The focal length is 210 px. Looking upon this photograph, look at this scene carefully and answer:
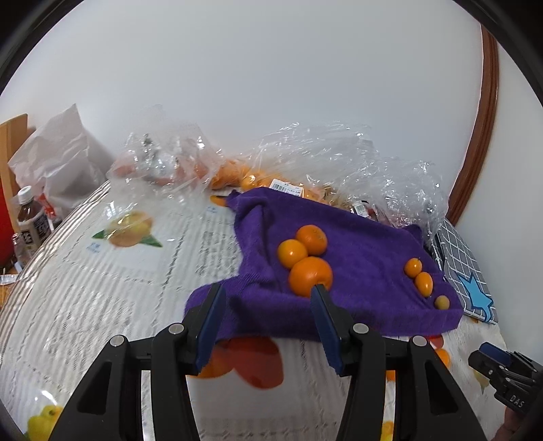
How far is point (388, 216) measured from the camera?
39.9 cm

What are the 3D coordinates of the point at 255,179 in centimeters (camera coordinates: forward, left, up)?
(36.9, 2.3, 10.2)

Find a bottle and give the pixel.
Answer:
[31, 220]

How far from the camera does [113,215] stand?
197 mm

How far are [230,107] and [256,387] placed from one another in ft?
1.495

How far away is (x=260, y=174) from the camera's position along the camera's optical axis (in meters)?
0.373

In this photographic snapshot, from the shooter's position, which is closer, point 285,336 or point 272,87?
point 285,336

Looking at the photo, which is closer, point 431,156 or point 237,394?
point 237,394

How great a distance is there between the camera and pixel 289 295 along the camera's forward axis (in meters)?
0.156

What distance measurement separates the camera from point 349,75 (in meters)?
0.341

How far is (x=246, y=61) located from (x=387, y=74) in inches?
13.33

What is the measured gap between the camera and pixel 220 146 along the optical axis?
16.05 inches

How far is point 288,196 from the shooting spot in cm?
32.4

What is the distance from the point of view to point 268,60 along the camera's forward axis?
318 mm

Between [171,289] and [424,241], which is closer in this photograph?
[171,289]

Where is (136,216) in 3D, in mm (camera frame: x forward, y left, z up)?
(224, 165, 23)

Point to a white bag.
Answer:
[61, 162]

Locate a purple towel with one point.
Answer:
(367,244)

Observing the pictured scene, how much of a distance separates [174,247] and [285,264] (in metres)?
0.122

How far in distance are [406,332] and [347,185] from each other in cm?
30.8
